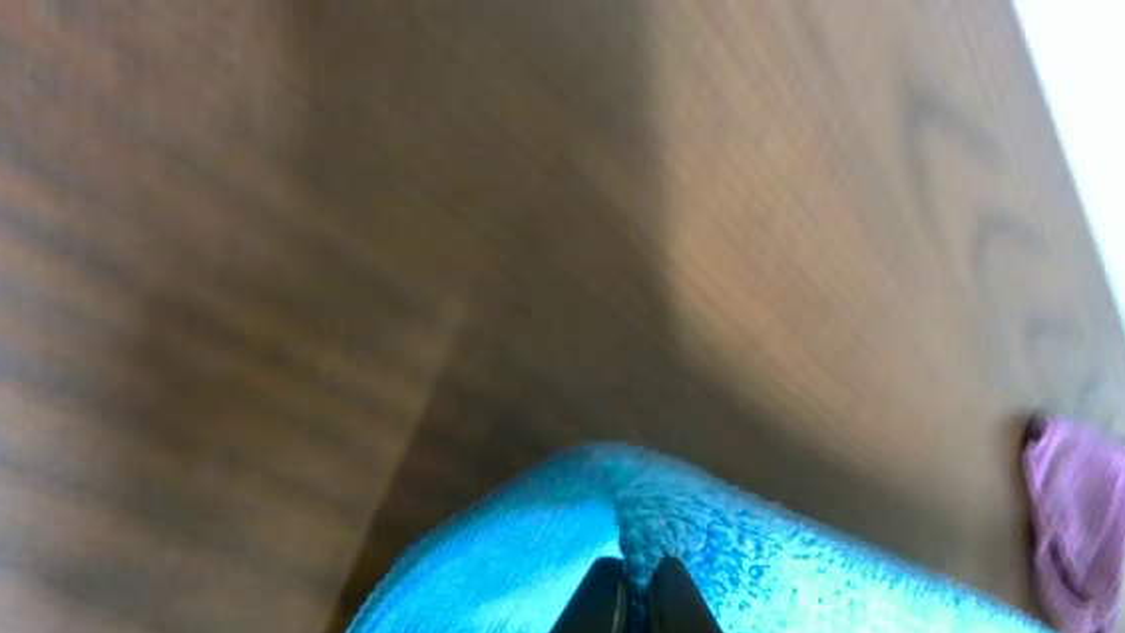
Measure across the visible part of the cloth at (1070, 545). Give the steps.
Real span ≈ 14.2 cm
Edges: (1051, 616), (1102, 434)
Span in the image = √((1102 − 1051)² + (616 − 434)²) = 189 px
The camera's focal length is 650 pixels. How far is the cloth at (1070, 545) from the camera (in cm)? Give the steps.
Depth = focal length × real span ÷ span in the image = 650 × 14.2 ÷ 189 = 48.8 cm
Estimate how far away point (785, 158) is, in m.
0.21
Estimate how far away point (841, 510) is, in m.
0.27
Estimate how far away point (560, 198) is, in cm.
15.7
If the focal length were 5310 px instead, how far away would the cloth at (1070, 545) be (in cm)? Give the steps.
Depth = focal length × real span ÷ span in the image = 5310 × 14.2 ÷ 189 = 399.0 cm
